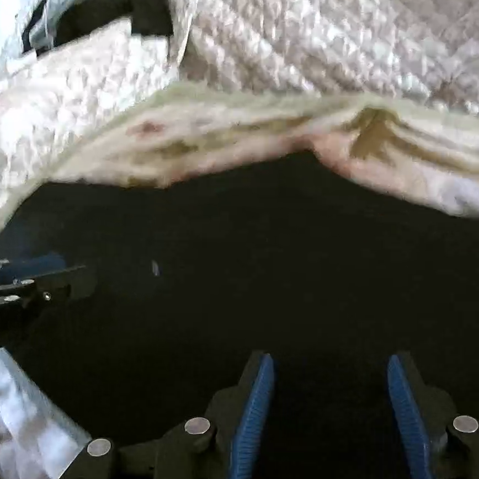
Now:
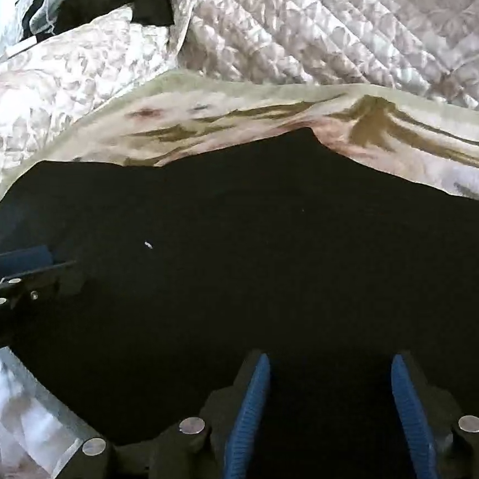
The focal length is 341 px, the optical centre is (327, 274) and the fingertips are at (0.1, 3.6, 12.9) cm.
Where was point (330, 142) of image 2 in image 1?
[331, 160]
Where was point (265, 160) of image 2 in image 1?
[266, 175]
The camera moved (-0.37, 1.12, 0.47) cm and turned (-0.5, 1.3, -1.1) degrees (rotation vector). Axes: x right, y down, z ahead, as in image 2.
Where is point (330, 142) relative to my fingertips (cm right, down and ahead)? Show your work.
Match in image 1: (331, 160)
Lens distortion: too large to triangulate
Depth ≈ 28.7 cm
Right of the camera ≈ 0.3 cm
Down from the camera ≈ -11.7 cm
Offset = (right, down, depth) - fingertips = (0.3, -11.7, 28.7) - (0.1, 3.6, 12.9) = (0.2, -15.3, 15.8) cm
If I closed now, would that point be between the fingertips? no
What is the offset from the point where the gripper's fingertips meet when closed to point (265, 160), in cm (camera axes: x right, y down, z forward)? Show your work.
Match in image 1: (266, 175)
Lens distortion: too large to triangulate
Depth ≈ 22.8 cm
Right of the camera ≈ -4.4 cm
Down from the camera ≈ -8.1 cm
Offset = (right, down, depth) - fingertips = (-4.4, -8.1, 22.8) - (0.1, 3.6, 12.9) = (-4.5, -11.7, 9.9) cm
If I closed now, would that point be between the fingertips? no
